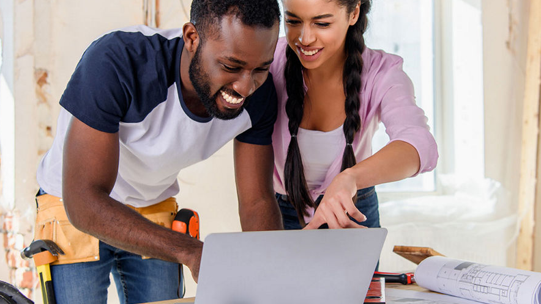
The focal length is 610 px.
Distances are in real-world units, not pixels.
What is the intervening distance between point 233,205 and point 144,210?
4.10 ft

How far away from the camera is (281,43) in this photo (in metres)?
1.74

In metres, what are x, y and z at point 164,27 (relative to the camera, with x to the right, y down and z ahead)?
(-0.47, -0.56, 2.78)

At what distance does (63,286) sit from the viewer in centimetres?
156

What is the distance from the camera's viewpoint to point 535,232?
12.2 ft

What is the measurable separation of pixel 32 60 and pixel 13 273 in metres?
0.87

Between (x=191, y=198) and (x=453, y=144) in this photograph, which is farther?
(x=453, y=144)

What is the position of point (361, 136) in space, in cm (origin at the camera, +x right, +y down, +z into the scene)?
(25, -4, 168)

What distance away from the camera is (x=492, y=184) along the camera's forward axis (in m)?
3.61

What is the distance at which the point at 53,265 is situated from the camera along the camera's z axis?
5.16 feet

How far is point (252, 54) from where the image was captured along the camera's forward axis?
131 cm

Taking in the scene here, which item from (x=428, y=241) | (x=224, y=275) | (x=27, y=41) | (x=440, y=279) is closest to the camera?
(x=224, y=275)

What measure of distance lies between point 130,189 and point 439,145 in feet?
8.29

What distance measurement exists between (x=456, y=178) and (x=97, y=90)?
2.74 m

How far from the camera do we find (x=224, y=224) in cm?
288

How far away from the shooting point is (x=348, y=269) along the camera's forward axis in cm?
104

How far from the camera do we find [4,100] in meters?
2.55

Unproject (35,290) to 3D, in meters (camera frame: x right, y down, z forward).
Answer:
(-0.94, 0.56, 2.51)

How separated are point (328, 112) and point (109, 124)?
61 cm

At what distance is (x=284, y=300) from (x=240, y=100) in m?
0.52

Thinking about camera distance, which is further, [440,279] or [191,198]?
[191,198]

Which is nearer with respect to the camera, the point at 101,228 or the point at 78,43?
the point at 101,228

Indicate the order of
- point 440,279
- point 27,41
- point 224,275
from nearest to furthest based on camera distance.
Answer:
point 224,275, point 440,279, point 27,41
